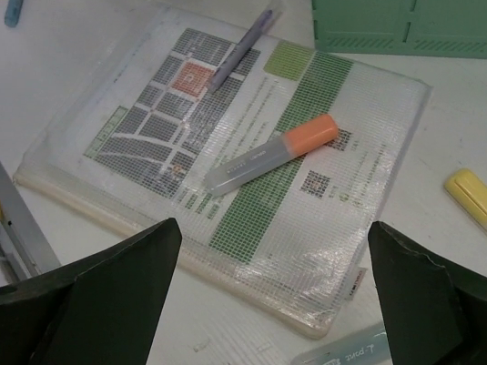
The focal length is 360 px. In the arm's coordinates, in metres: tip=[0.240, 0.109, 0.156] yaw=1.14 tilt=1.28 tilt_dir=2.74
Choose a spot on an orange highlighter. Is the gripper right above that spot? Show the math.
Orange highlighter: pixel (319, 130)
Where the gripper would land: (297, 278)
Offset right in the image ≈ 0.020 m
Offset up in the image ≈ 0.116 m
Image right, in the arm's axes = (cos(yaw), sin(yaw)) = (cos(1.14), sin(1.14)) = (0.418, 0.909)
Image up, in the arm's axes = (-sin(yaw), cos(yaw)) = (-0.909, 0.418)
Move = offset right × image right + offset up × image up = 0.020 × (0.418, 0.909) + 0.116 × (-0.909, 0.418) = (-0.097, 0.067) m
Target = tip + move = (0.240, 0.109) + (-0.097, 0.067) = (0.143, 0.176) m
Distance to move = √((-0.097)² + 0.067²) = 0.118 m
Lined up (within 0.02 m)? 0.118 ≥ 0.02, so no
